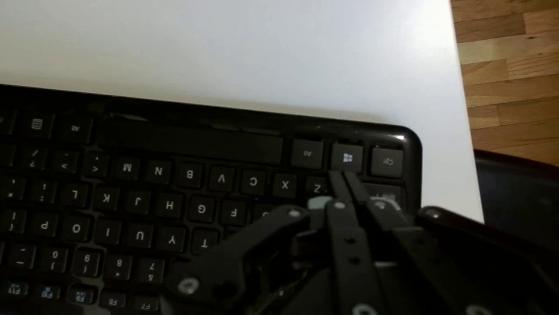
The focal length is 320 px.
Would the Ctrl key near (386, 162) be too wide for fingers opened to 2 inches? No
What 3D move in camera directions (left/right, up/down, forward/back) takes the Ctrl key near (386, 162) to the position of the Alt key near (306, 153)? 1.8 inches to the left, 0.2 inches up and 0.0 inches forward
